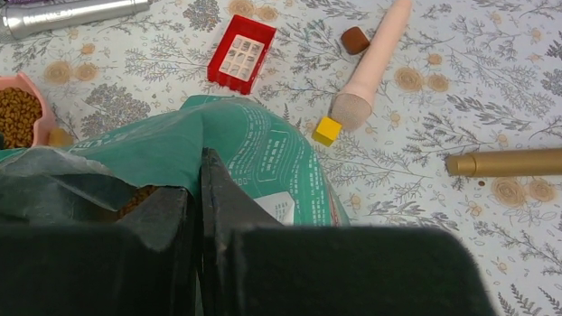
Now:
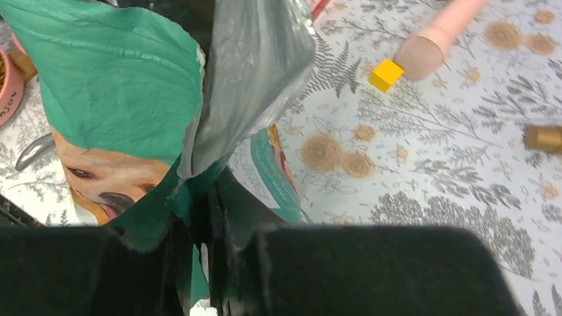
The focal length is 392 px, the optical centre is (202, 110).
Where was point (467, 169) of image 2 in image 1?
[410, 203]
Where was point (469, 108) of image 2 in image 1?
[399, 148]
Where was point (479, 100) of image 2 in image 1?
[405, 139]
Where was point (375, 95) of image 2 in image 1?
[321, 150]
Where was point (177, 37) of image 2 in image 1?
hidden
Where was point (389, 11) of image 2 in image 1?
[315, 70]
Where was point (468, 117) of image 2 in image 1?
[400, 156]
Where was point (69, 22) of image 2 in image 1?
hidden
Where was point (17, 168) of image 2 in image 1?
out of view
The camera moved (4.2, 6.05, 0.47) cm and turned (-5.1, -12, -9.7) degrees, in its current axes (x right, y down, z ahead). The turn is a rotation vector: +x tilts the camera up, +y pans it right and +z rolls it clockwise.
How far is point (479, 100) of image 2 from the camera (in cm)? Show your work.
Match in image 1: (405, 139)
Lens distortion: small
With the camera's turn undone = (405, 139) rotated by (5.1, 12, 9.7) degrees = (515, 152)
Parallax in y = 152 - 100 = 52 px
Pixels from centre = 152 - 110 = 42 px
Depth = (focal length · move down - pixels from centre · move ahead) / parallax = (392 · 6.05 - 42 · 0.47) / 52 = (2371.6 - 19.74) / 52 = 2351.86 / 52 = 45.2 cm
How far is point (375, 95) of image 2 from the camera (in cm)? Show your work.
Match in image 1: (321, 150)
Lens distortion: small
With the camera's turn undone = (321, 150) rotated by (5.1, 12, 9.7) degrees = (410, 145)
Parallax in y = 145 - 95 = 50 px
Pixels from centre = 145 - 110 = 35 px
Depth = (focal length · move down - pixels from centre · move ahead) / parallax = (392 · 6.05 - 35 · 0.47) / 50 = (2371.6 - 16.45) / 50 = 2355.15 / 50 = 47.1 cm
